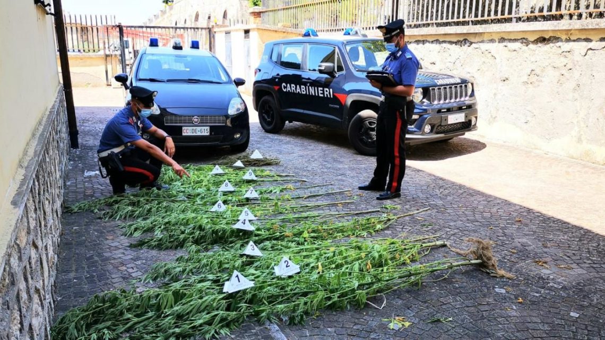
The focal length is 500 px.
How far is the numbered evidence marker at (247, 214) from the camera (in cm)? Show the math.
Edge pixels: (237, 218), (256, 218)
Actual span across the view ≈ 18.8 cm
Span in the image = 256 − 237 = 19 px
Distance = focal length × actual span ÷ span in the image = 500 × 18.8 ÷ 19 = 494.7 cm
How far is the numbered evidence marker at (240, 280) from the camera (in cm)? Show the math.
Edge pixels: (224, 284), (254, 284)
Actual span across the view ≈ 21.3 cm
Span in the image = 254 − 224 = 30 px
Distance = focal length × actual span ÷ span in the image = 500 × 21.3 ÷ 30 = 355.0 cm
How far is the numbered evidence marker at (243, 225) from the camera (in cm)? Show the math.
Edge pixels: (233, 226), (254, 229)
Actual span across the view ≈ 20.3 cm
Span in the image = √((254 − 233)² + (229 − 226)²) = 21 px
Distance = focal length × actual span ÷ span in the image = 500 × 20.3 ÷ 21 = 483.3 cm
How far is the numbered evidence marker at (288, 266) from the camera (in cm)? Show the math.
Edge pixels: (273, 268), (300, 268)
Actual span across the view ≈ 20.1 cm
Span in the image = 300 − 273 = 27 px
Distance = focal length × actual span ÷ span in the image = 500 × 20.1 ÷ 27 = 372.2 cm
